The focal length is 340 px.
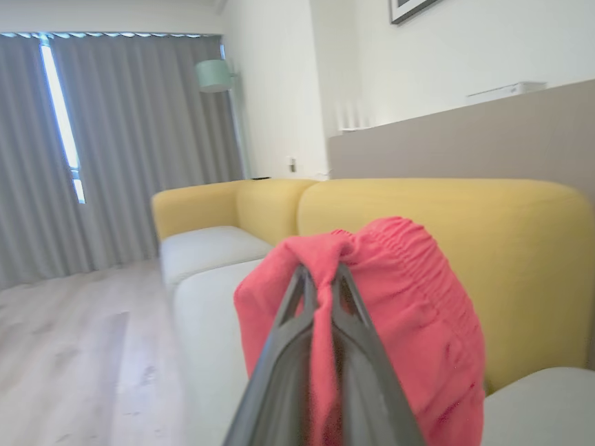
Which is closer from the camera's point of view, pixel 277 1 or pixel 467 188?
pixel 467 188

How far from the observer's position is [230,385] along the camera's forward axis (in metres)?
0.681

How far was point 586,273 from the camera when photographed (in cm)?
69.9

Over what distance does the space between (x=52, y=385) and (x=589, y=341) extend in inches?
74.61

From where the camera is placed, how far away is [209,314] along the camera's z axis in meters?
1.042

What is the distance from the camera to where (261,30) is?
2.480m

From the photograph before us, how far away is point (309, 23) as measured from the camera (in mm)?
1814

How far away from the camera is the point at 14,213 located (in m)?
2.959

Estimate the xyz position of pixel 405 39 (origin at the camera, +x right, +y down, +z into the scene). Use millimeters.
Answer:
(498, -847, 1568)

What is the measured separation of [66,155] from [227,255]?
226.0 centimetres

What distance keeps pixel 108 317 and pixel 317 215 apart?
148.2cm

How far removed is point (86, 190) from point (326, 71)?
2500mm

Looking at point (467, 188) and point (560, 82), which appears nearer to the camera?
point (467, 188)

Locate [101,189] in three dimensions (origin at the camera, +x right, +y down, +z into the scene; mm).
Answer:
(-1790, -301, 3202)

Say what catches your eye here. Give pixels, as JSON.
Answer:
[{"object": "garment", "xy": [423, 327]}]

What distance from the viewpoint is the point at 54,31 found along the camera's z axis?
9.613 ft

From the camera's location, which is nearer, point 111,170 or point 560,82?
point 560,82

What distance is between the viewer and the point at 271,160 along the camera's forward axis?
2761mm
